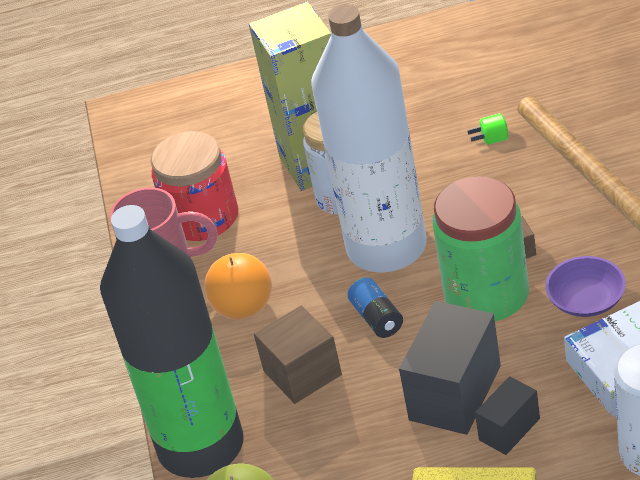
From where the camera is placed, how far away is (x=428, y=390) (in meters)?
1.721

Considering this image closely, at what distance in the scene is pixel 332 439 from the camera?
1.768 m

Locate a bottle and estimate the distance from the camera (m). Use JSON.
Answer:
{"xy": [368, 147], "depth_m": 1.798}

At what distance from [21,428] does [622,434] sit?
1.269 meters

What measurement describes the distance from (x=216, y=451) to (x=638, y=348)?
0.417 metres

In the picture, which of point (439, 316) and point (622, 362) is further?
point (439, 316)

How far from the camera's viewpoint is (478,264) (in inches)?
70.06

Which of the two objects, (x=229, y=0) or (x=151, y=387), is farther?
(x=229, y=0)

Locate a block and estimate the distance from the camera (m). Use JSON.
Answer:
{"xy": [298, 354], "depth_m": 1.775}

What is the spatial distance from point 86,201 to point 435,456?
4.670ft

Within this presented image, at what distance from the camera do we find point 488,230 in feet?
5.756

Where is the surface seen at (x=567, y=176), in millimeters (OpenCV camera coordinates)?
(271, -69, 1981)

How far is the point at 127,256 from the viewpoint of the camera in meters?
1.587

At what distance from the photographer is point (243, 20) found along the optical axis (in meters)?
3.329

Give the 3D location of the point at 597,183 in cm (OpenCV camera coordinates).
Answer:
(29.7, -6.1, 193.9)

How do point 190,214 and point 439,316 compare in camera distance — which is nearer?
point 439,316

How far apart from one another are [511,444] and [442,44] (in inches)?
24.84

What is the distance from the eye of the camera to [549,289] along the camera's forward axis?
1.838m

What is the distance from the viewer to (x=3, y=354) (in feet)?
9.218
